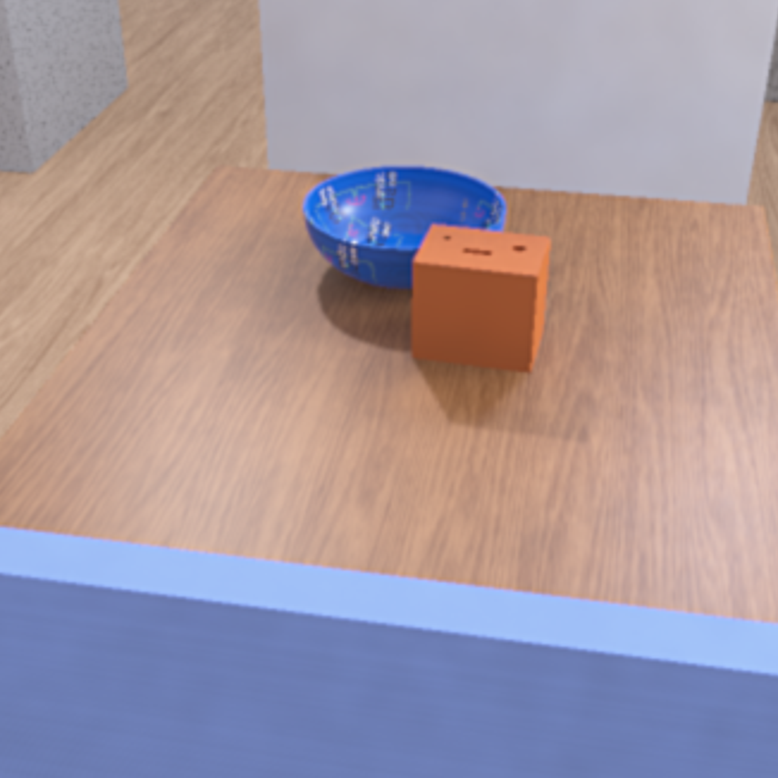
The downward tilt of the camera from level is 33 deg.
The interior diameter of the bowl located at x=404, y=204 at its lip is 15.7 cm.
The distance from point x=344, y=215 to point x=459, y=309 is 22.1 cm.
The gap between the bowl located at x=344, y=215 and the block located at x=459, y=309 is 0.6 cm.
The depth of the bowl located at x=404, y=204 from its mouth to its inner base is 4.9 cm.
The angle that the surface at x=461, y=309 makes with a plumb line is 0 deg.
